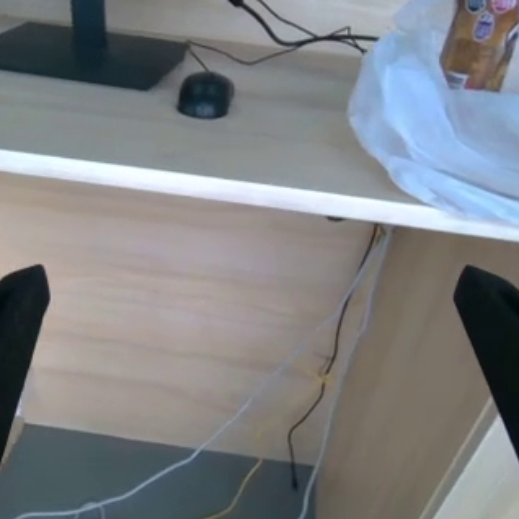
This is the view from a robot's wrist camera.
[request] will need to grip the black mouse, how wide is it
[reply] Around 4.7 centimetres
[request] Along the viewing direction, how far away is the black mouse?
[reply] Around 47.0 centimetres
